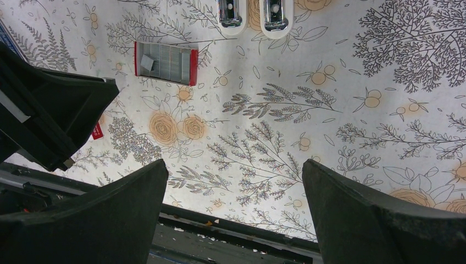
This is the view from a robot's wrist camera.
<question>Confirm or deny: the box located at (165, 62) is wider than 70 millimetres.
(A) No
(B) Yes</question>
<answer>(A)</answer>
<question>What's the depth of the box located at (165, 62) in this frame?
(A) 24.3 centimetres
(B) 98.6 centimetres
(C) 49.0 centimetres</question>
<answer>(A)</answer>
